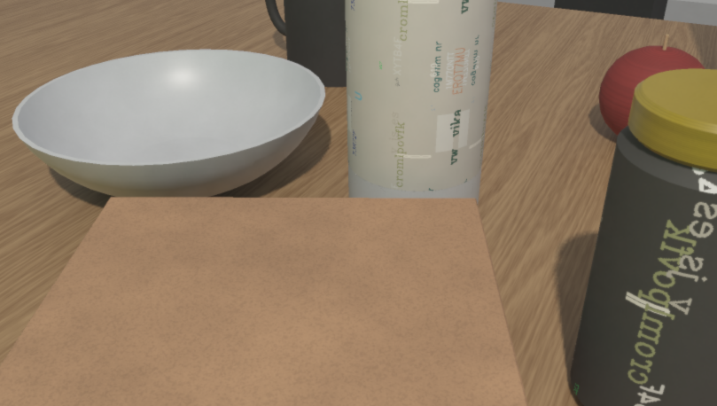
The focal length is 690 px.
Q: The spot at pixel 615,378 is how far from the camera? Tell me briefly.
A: Seen from the camera, the spot at pixel 615,378 lies at a depth of 0.257 meters.
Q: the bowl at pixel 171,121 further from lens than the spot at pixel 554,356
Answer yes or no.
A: yes
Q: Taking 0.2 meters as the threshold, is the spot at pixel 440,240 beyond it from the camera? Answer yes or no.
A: yes
